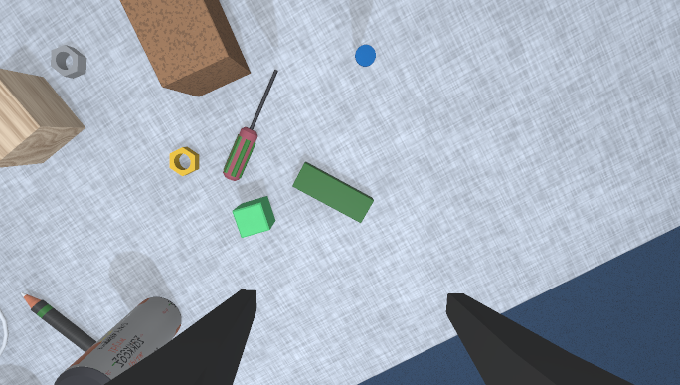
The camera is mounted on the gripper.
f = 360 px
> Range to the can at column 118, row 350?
0.302 m
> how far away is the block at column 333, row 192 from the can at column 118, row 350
0.239 m
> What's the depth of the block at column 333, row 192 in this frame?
0.369 m
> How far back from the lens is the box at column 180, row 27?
0.280 m
